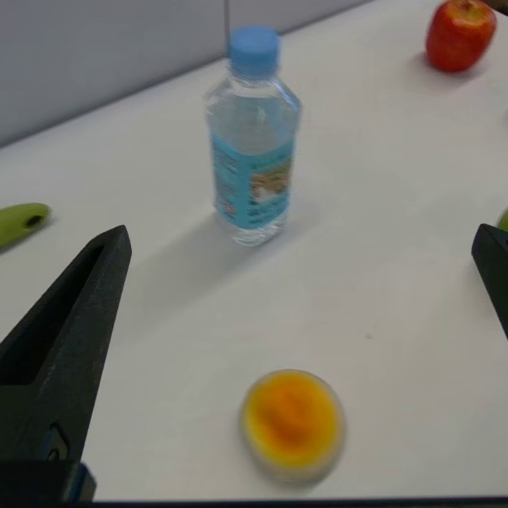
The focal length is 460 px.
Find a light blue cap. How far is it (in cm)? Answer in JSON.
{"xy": [252, 39], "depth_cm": 27.8}
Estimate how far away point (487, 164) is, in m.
0.482
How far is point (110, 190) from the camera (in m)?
0.436
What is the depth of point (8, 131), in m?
0.466
